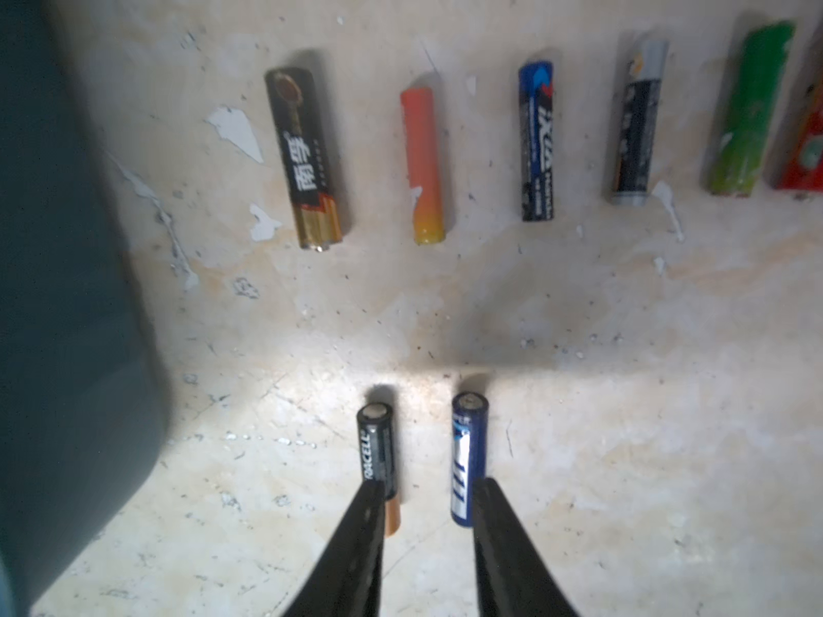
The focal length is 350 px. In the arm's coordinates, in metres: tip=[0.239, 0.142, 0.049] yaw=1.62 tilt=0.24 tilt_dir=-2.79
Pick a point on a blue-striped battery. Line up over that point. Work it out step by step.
Blue-striped battery: at (469, 405)
Where the gripper would land: (433, 415)
Gap right in the picture ≈ 0.013 m
Gap up in the picture ≈ 0.008 m
Picture right, in the arm's axes = (cos(yaw), sin(yaw)) = (cos(1.62), sin(1.62)) = (-0.049, 0.999)
Picture up, in the arm's axes = (-sin(yaw), cos(yaw)) = (-0.999, -0.049)
Move = gap right × picture right + gap up × picture up = 0.013 × (-0.049, 0.999) + 0.008 × (-0.999, -0.049) = (-0.009, 0.013) m
Target = tip + move = (0.239, 0.142) + (-0.009, 0.013) = (0.230, 0.155) m
Distance to move = √((-0.009)² + 0.013²) = 0.016 m
Lined up already (within 0.02 m)? 0.016 < 0.02, so yes
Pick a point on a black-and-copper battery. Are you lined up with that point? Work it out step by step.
Black-and-copper battery: at (291, 91)
Where the gripper would land: (433, 415)
Gap right in the picture ≈ -0.043 m
Gap up in the picture ≈ 0.103 m
Picture right, in the arm's axes = (cos(yaw), sin(yaw)) = (cos(1.62), sin(1.62)) = (-0.049, 0.999)
Picture up, in the arm's axes = (-sin(yaw), cos(yaw)) = (-0.999, -0.049)
Move = gap right × picture right + gap up × picture up = -0.043 × (-0.049, 0.999) + 0.103 × (-0.999, -0.049) = (-0.101, -0.048) m
Target = tip + move = (0.239, 0.142) + (-0.101, -0.048) = (0.138, 0.094) m
Distance to move = √((-0.101)² + (-0.048)²) = 0.112 m
Lined up (within 0.02 m)? 0.112 ≥ 0.02, so no
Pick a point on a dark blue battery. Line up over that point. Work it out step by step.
Dark blue battery: at (538, 71)
Where the gripper would land: (433, 415)
Gap right in the picture ≈ 0.027 m
Gap up in the picture ≈ 0.108 m
Picture right, in the arm's axes = (cos(yaw), sin(yaw)) = (cos(1.62), sin(1.62)) = (-0.049, 0.999)
Picture up, in the arm's axes = (-sin(yaw), cos(yaw)) = (-0.999, -0.049)
Move = gap right × picture right + gap up × picture up = 0.027 × (-0.049, 0.999) + 0.108 × (-0.999, -0.049) = (-0.109, 0.022) m
Target = tip + move = (0.239, 0.142) + (-0.109, 0.022) = (0.130, 0.164) m
Distance to move = √((-0.109)² + 0.022²) = 0.111 m
Lined up already (within 0.02 m)? 0.111 ≥ 0.02, so no
